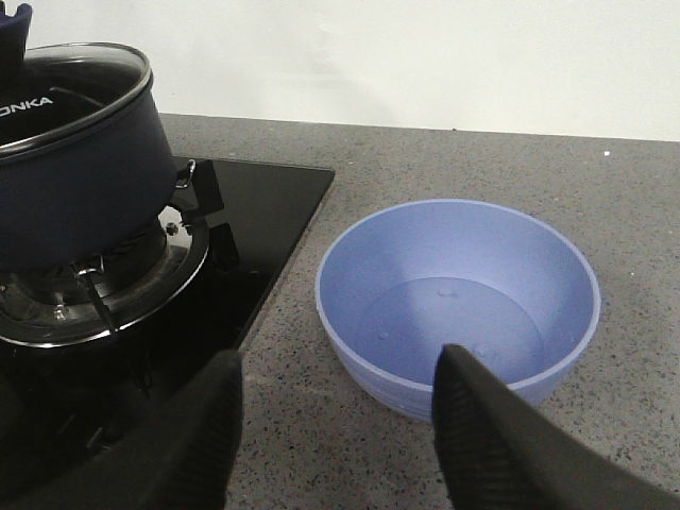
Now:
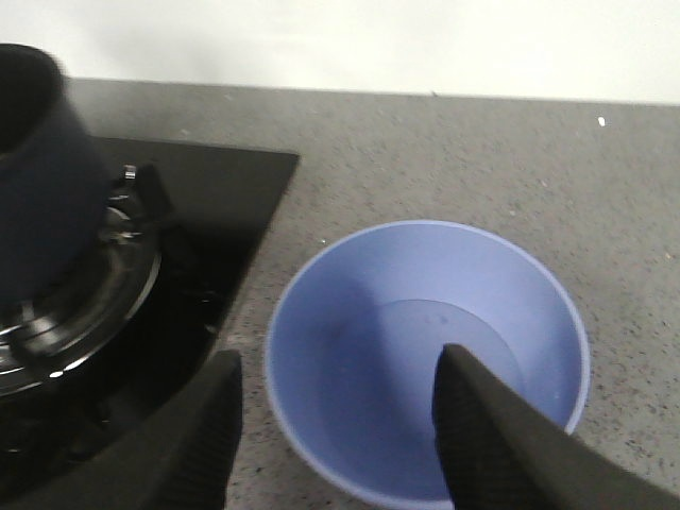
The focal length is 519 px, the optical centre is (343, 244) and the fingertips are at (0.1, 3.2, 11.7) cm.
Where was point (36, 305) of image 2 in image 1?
[105, 264]
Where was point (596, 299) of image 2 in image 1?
[607, 288]
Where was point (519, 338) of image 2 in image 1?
[537, 306]
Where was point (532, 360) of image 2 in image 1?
[550, 322]
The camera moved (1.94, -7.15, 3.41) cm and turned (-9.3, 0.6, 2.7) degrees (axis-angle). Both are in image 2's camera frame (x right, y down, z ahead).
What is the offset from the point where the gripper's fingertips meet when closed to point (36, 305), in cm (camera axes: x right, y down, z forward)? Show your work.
Same point in image 1: (105, 264)
Lens distortion: small
Corrected for the turn = (105, 264) rotated by (9.3, -0.6, -2.7) degrees = (96, 191)
Shift in y = 191 − 305 = -114 px
Pixels from centre = 191 − 244 = -53 px
Depth = (focal length × move down − pixels from centre × move ahead) ÷ shift = (519 × (-7.15) − (-53) × 3.41) ÷ (-114) = (-3710.85 − (-180.73)) ÷ (-114) = -3530.12 ÷ (-114) = 31.0 cm
Right of the camera ≈ -18.1 cm
Down from the camera ≈ 3.6 cm
Offset = (right, down, depth) − fingertips = (-18.1, 3.6, 31.0) − (0.1, 3.2, 11.7) = (-18.2, 0.4, 19.3) cm
Between the fingers? no
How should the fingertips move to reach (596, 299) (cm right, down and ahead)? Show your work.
Same point in image 1: (607, 288)
Lens distortion: small
Corrected for the turn = (607, 288) rotated by (9.3, -0.6, -2.7) degrees = (600, 191)
Shift in y = 191 − 299 = -108 px
Pixels from centre = 191 − 244 = -53 px
Depth = (focal length × move down − pixels from centre × move ahead) ÷ shift = (519 × (-7.15) − (-53) × 3.41) ÷ (-108) = (-3710.85 − (-180.73)) ÷ (-108) = -3530.12 ÷ (-108) = 32.7 cm
Right of the camera ≈ 15.8 cm
Down from the camera ≈ 3.4 cm
Offset = (right, down, depth) − fingertips = (15.8, 3.4, 32.7) − (0.1, 3.2, 11.7) = (15.7, 0.2, 21.0) cm
Between the fingers? no
